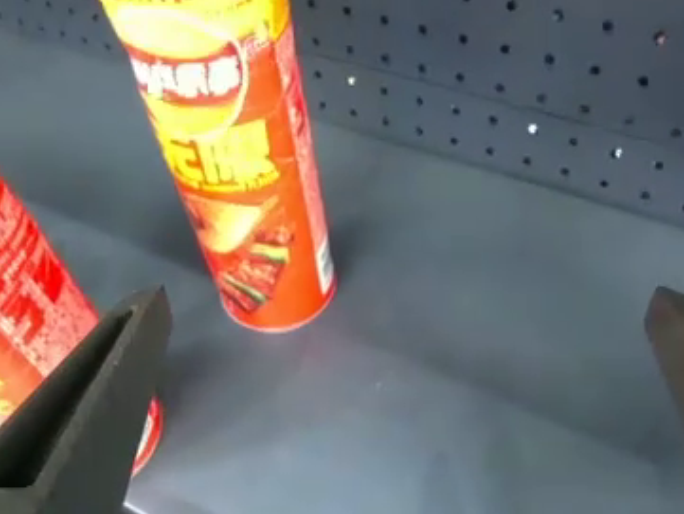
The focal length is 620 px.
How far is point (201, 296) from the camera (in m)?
0.348
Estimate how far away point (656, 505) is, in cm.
26.7
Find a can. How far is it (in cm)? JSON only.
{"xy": [205, 35], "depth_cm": 18.8}
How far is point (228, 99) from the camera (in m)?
0.210
